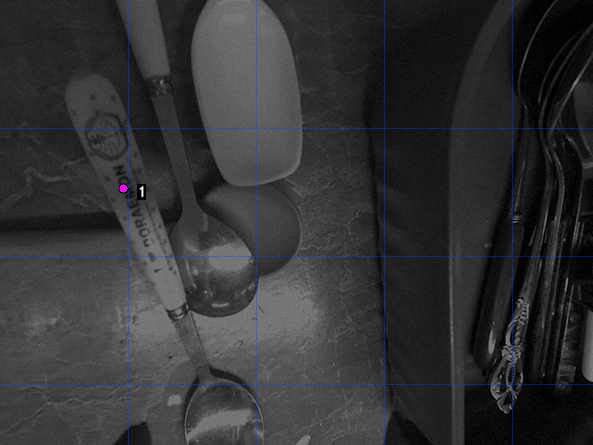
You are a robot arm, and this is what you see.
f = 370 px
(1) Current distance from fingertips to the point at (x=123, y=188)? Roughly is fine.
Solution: 0.08 m
